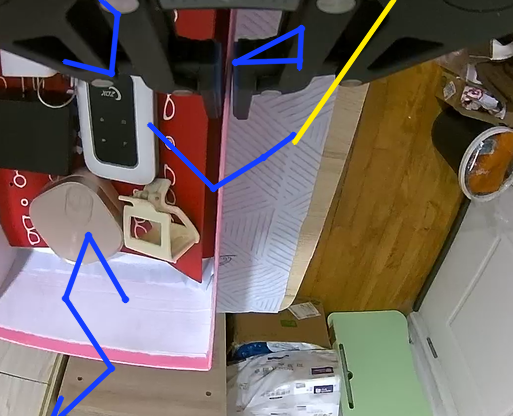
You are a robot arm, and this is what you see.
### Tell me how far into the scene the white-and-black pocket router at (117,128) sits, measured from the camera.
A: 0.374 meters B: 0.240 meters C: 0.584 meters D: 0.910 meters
B

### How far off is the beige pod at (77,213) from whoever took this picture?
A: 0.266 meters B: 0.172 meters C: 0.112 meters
A

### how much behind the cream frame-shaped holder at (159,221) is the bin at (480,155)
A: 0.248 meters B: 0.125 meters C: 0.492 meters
C

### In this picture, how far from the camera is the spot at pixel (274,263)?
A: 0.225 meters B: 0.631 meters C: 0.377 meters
C

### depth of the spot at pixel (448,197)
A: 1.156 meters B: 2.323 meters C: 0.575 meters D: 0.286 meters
A

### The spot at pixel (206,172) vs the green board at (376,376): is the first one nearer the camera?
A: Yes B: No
A

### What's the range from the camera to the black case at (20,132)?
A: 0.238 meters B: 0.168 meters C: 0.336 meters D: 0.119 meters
A

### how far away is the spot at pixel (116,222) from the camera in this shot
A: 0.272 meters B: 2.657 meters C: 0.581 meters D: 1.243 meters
A

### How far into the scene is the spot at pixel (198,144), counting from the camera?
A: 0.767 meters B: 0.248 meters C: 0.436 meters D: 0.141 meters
B

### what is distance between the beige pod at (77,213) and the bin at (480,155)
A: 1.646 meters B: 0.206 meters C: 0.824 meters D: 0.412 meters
C

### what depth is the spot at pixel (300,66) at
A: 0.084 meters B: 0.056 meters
A

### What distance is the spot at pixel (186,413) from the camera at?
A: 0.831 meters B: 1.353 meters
A

